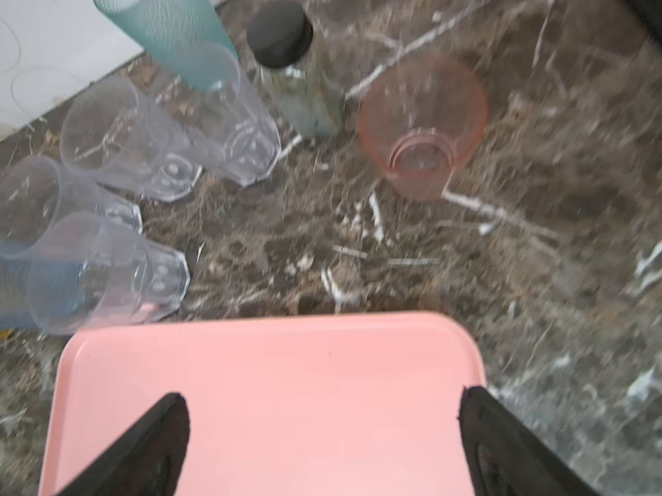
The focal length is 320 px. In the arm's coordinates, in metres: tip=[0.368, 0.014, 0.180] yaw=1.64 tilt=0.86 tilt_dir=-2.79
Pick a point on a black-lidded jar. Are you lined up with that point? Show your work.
Black-lidded jar: pixel (286, 46)
Going straight down, the gripper lands at: (386, 371)
Gap right in the picture ≈ -0.036 m
Gap up in the picture ≈ 0.183 m
Picture right, in the arm's axes = (cos(yaw), sin(yaw)) = (cos(1.64), sin(1.64)) = (-0.069, 0.998)
Picture up, in the arm's axes = (-sin(yaw), cos(yaw)) = (-0.998, -0.069)
Move = gap right × picture right + gap up × picture up = -0.036 × (-0.069, 0.998) + 0.183 × (-0.998, -0.069) = (-0.180, -0.049) m
Goal = tip + move = (0.368, 0.014) + (-0.180, -0.049) = (0.188, -0.035) m
Distance to move = √((-0.180)² + (-0.049)²) = 0.187 m
Lined up (within 0.02 m)? 0.187 ≥ 0.02, so no
